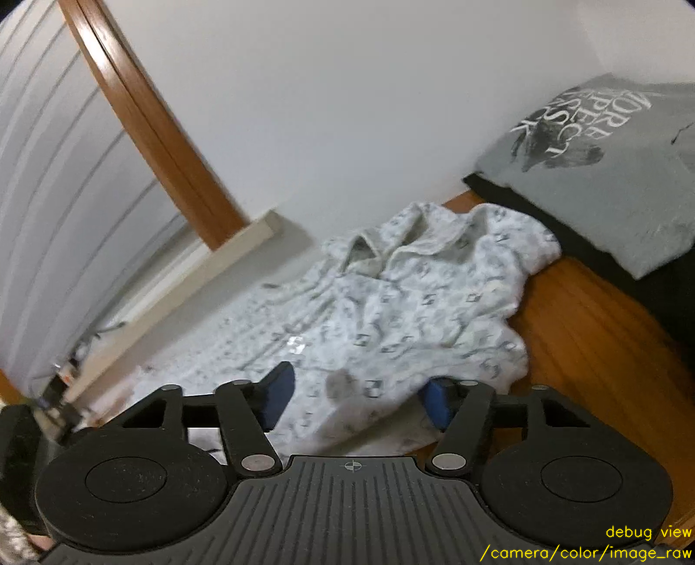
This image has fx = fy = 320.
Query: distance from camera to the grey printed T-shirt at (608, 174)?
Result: 6.6 inches
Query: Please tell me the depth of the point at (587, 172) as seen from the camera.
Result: 7.5 inches
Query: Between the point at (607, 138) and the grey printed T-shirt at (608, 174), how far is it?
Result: 2.9 inches
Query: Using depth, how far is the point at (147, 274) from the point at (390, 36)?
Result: 23.4 inches
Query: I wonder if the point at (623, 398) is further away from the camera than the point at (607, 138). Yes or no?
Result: No
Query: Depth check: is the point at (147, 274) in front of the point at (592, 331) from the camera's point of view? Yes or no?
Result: No
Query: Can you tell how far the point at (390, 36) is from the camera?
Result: 12.3 inches
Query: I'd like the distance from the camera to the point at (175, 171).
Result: 14.9 inches
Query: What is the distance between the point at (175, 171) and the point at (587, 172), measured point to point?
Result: 18.4 inches
